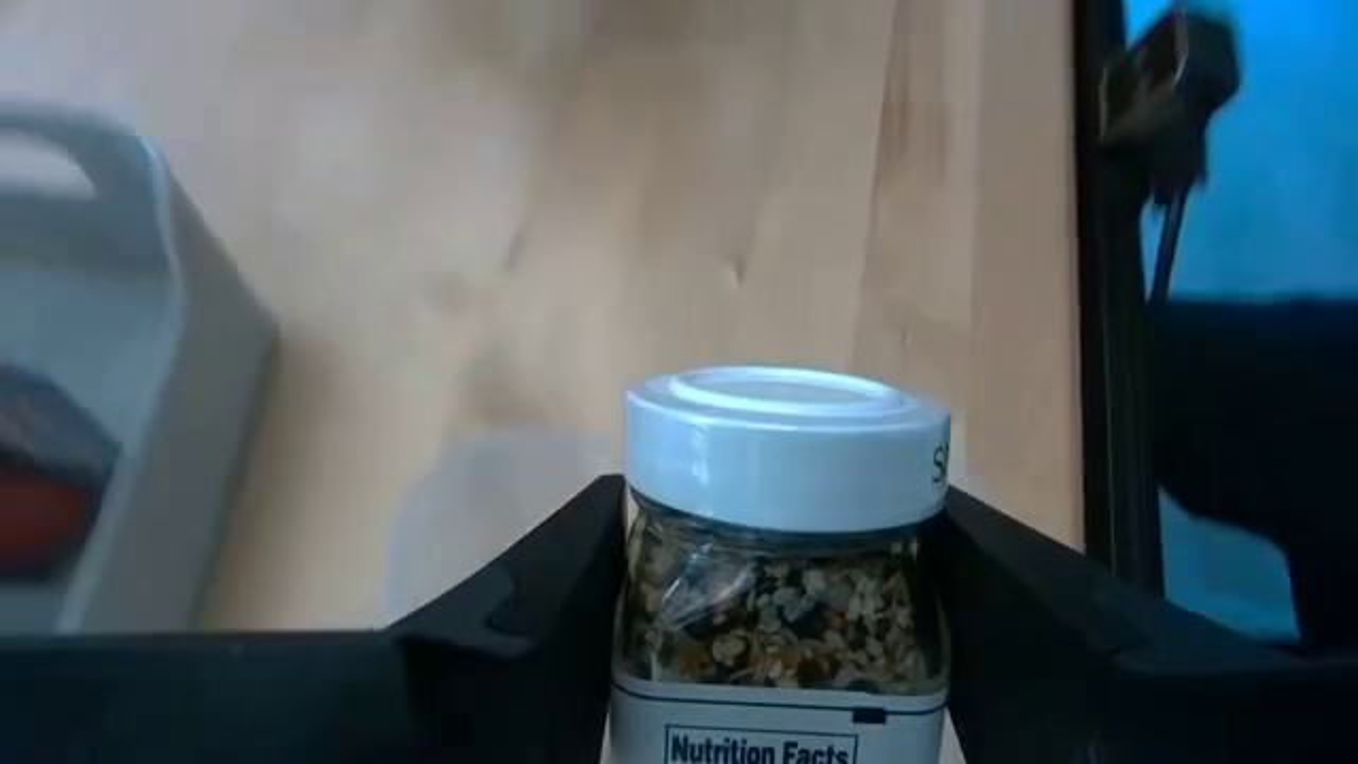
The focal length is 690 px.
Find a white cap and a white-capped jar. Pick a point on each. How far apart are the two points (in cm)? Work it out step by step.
White cap: pixel (779, 448), depth ≈ 7.4 cm
White-capped jar: pixel (779, 667), depth ≈ 7.4 cm
Difference in the image plane ≈ 2.4 cm
Depth difference = 7.4 − 7.4 = 0.0 cm
Total distance = √(difference in the image plane² + depth difference²) = √(2.4² + 0.0²) = 2.4 cm
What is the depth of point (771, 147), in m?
0.302
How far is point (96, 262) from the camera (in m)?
0.242
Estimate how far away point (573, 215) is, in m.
0.279
